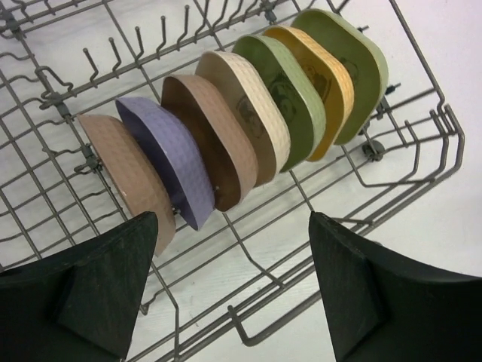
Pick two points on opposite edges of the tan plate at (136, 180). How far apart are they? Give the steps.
Actual size ~ 13.1 cm
Edges: (99, 115), (170, 240)
Size in the image = sqrt((170 - 99)**2 + (240 - 115)**2) = 144 px
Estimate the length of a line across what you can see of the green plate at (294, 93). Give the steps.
Actual size ~ 12.0 cm
Edges: (260, 36), (310, 155)
Size in the image = sqrt((310 - 260)**2 + (155 - 36)**2) = 129 px
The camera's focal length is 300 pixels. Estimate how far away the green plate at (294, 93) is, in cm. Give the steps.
Depth = focal length * actual size / size in the image = 300 * 12.0 / 129 = 27.9 cm
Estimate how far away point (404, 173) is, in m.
0.470
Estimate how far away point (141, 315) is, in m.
0.379
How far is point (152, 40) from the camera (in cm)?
39.0
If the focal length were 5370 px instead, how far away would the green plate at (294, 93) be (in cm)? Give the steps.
Depth = focal length * actual size / size in the image = 5370 * 12.0 / 129 = 499.5 cm
